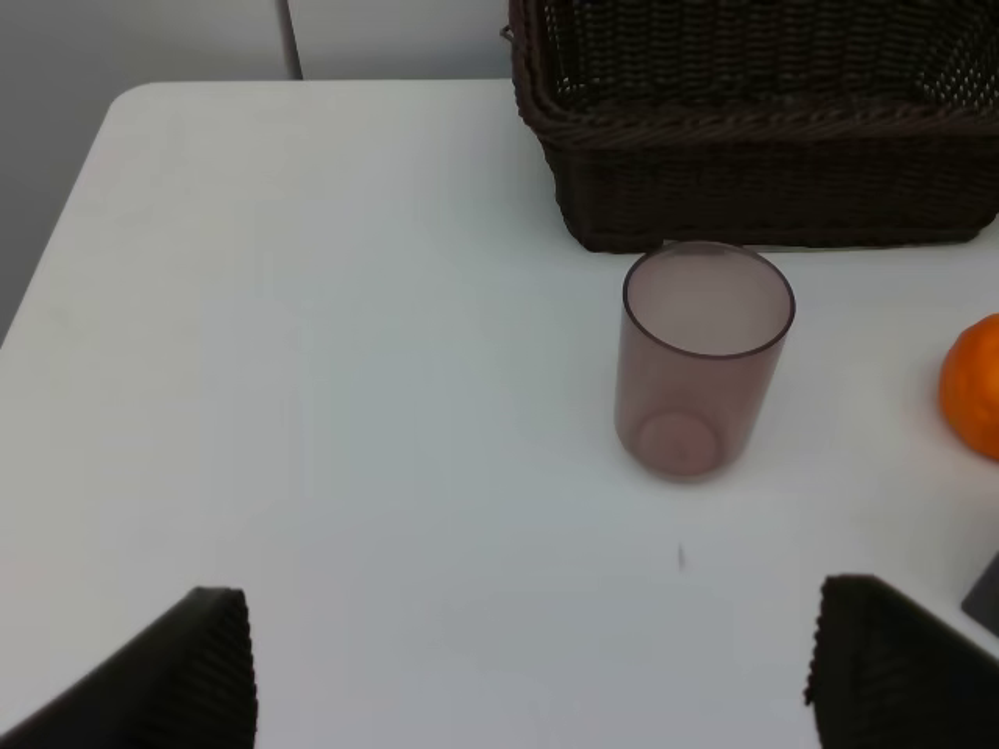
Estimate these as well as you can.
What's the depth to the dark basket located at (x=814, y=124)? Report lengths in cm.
45.2
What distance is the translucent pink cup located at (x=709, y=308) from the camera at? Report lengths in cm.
40.7
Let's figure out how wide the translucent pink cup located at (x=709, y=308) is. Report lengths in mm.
63
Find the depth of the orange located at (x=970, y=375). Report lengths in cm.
43.4
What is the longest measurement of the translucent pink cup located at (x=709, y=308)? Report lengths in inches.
4.1
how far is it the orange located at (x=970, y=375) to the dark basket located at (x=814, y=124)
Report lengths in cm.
13.7
